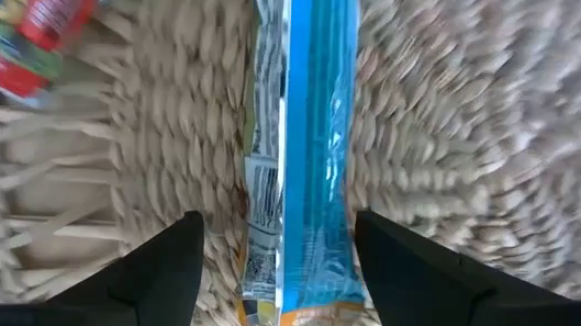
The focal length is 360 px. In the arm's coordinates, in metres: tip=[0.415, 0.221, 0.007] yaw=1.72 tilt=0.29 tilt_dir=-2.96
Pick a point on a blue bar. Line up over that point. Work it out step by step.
Blue bar: at (316, 138)
Spot straight below the gripper: (287, 229)
Offset right in the picture: about 0.005 m
Offset up in the picture: about 0.028 m
Picture right, in the arm's axes = (cos(yaw), sin(yaw)) = (cos(1.72), sin(1.72)) = (-0.149, 0.989)
Picture up, in the arm's axes = (-sin(yaw), cos(yaw)) = (-0.989, -0.149)
Move = offset right * picture right + offset up * picture up = 0.005 * (-0.149, 0.989) + 0.028 * (-0.989, -0.149) = (-0.028, 0.001) m
Target = tip + move = (0.415, 0.221) + (-0.028, 0.001) = (0.387, 0.222) m
Length of the move = sqrt((-0.028)^2 + 0.001^2) = 0.028 m
Already lined up (within 0.02 m)? 0.028 >= 0.02, so no
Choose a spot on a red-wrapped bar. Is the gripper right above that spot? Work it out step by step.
Red-wrapped bar: at (14, 29)
Spot straight below the gripper: (287, 229)
Offset right in the picture: about -0.067 m
Offset up in the picture: about 0.053 m
Picture right, in the arm's axes = (cos(yaw), sin(yaw)) = (cos(1.72), sin(1.72)) = (-0.149, 0.989)
Picture up, in the arm's axes = (-sin(yaw), cos(yaw)) = (-0.989, -0.149)
Move = offset right * picture right + offset up * picture up = -0.067 * (-0.149, 0.989) + 0.053 * (-0.989, -0.149) = (-0.042, -0.074) m
Target = tip + move = (0.415, 0.221) + (-0.042, -0.074) = (0.373, 0.147) m
Length of the move = sqrt((-0.042)^2 + (-0.074)^2) = 0.085 m
Lined up (within 0.02 m)? 0.085 >= 0.02, so no
